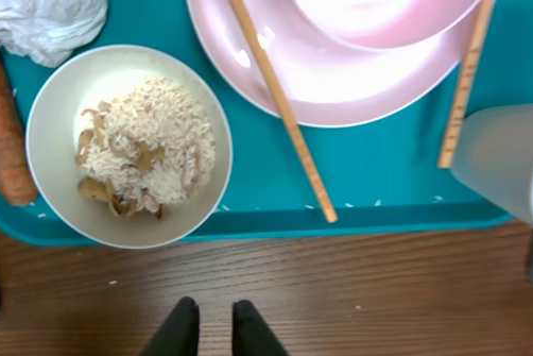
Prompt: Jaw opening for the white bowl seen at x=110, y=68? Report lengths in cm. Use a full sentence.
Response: The span of the white bowl seen at x=110, y=68 from edge to edge is 12.0 cm.

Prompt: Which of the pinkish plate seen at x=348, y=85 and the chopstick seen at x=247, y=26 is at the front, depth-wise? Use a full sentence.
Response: Of the pinkish plate seen at x=348, y=85 and the chopstick seen at x=247, y=26, the lower depth value goes to the chopstick.

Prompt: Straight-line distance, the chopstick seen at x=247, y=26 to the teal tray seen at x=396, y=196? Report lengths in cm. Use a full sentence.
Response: A string stretched from the chopstick seen at x=247, y=26 to the teal tray seen at x=396, y=196 would measure 16.6 cm.

